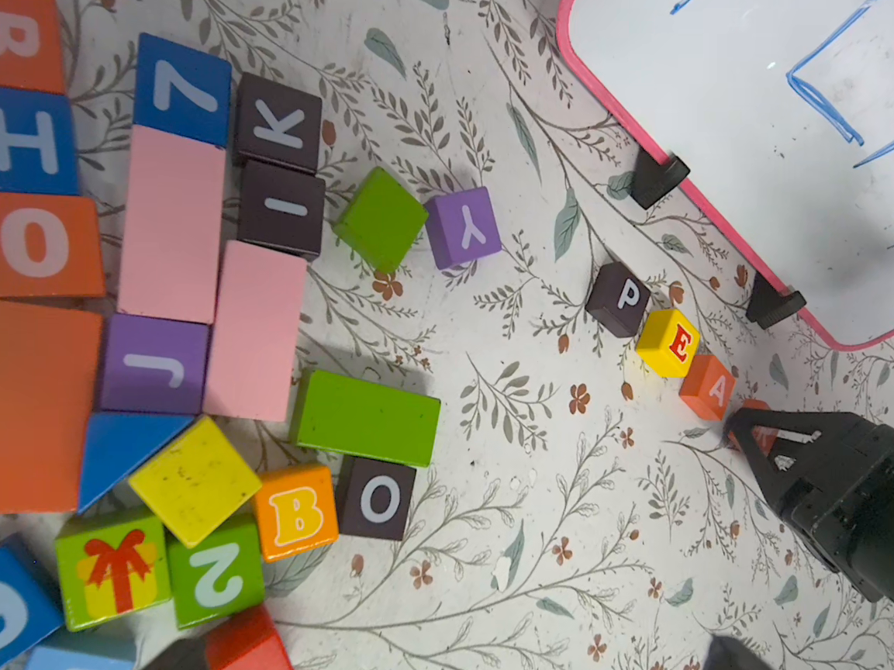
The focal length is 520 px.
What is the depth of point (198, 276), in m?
0.185
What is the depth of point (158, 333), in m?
0.178
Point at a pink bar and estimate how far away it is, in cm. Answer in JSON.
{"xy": [176, 172], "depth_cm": 18.2}
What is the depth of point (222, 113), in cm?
19.0
